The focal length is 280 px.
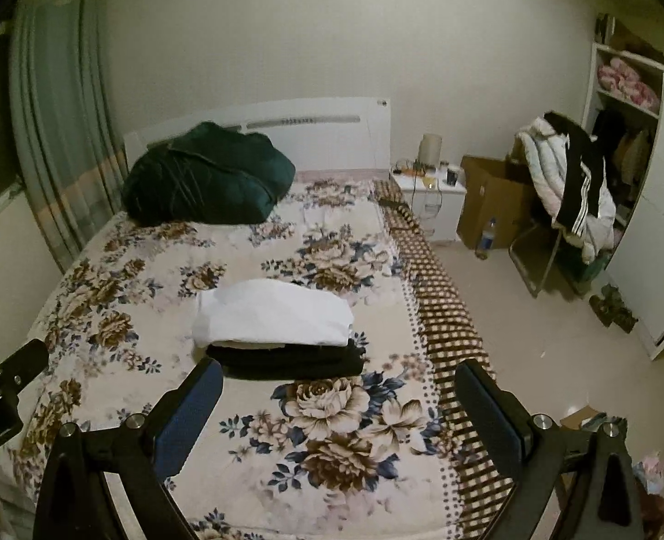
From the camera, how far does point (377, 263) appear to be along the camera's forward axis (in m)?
0.99

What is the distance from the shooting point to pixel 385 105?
1567 millimetres

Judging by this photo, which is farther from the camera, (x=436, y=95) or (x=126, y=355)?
(x=436, y=95)

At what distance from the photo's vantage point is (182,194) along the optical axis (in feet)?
3.88

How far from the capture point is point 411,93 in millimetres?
1541

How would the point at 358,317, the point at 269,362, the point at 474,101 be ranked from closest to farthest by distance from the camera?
the point at 269,362
the point at 358,317
the point at 474,101

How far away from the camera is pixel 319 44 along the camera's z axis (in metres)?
1.32

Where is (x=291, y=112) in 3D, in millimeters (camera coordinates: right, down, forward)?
(-256, -989, 1553)

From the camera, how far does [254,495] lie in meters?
0.43

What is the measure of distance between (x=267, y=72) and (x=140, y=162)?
3.123 ft

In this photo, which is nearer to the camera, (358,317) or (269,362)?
(269,362)

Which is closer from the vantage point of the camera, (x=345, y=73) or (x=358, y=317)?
(x=358, y=317)

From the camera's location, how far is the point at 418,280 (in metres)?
0.91

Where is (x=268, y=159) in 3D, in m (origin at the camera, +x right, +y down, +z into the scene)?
(-0.339, -0.591, 1.397)

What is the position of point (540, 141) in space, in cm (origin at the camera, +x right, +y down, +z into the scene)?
(128.8, -81.6, 125.1)

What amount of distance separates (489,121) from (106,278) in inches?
100.48

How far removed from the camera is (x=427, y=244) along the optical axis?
3.533 ft

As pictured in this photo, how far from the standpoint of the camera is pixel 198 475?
0.44m

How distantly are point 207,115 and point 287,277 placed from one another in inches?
53.18

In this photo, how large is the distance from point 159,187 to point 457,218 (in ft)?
6.01

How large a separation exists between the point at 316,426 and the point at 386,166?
1687 mm

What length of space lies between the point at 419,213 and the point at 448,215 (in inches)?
8.56

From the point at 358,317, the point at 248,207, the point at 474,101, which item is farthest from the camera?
the point at 474,101
